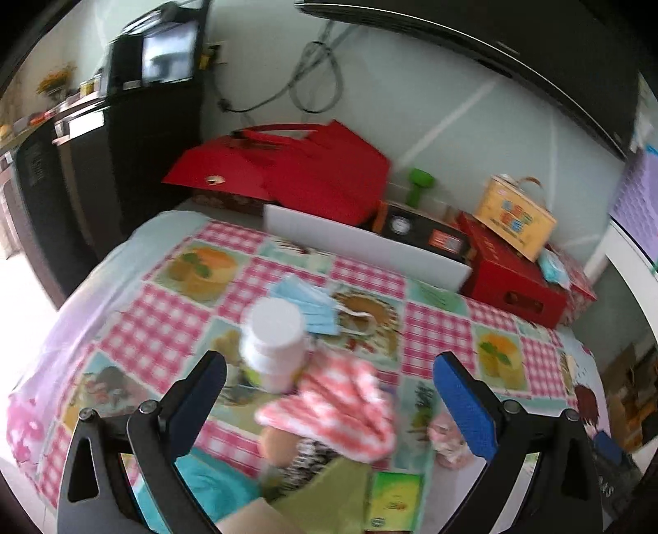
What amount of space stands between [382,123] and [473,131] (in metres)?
0.25

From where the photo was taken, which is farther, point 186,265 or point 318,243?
point 318,243

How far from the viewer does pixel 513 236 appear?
504 mm

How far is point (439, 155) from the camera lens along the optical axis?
1.882 feet

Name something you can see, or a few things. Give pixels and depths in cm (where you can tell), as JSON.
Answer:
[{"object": "green cloth", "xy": [325, 497], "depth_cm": 15.2}, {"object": "white bottle", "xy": [274, 343], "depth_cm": 18.2}, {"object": "teal cloth", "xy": [214, 483]}, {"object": "pink-and-white checked cloth", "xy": [333, 407], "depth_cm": 19.7}]

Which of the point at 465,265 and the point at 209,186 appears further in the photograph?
the point at 209,186

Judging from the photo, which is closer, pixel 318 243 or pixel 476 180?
pixel 318 243

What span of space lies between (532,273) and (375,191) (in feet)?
1.44

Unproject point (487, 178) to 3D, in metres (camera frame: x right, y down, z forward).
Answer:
(0.452, -0.295, 0.563)

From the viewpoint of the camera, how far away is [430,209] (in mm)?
669

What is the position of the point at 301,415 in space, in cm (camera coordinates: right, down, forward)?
(-2.2, 11.2, 19.0)

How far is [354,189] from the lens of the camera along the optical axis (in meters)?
0.43

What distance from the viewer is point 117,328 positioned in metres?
0.24

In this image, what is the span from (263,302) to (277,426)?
10.9 centimetres

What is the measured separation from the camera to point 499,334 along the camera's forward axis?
36.0 centimetres

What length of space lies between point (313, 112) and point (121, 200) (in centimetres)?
54.7

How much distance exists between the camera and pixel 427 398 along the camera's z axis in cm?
26.8

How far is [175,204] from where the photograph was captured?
0.60 metres
